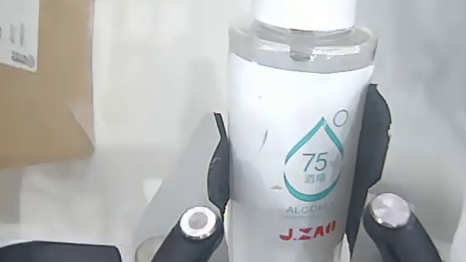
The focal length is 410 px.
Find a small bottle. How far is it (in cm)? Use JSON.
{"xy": [299, 61], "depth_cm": 9.7}
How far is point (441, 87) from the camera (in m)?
0.873
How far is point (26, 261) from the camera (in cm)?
69.7
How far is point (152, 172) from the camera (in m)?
0.291
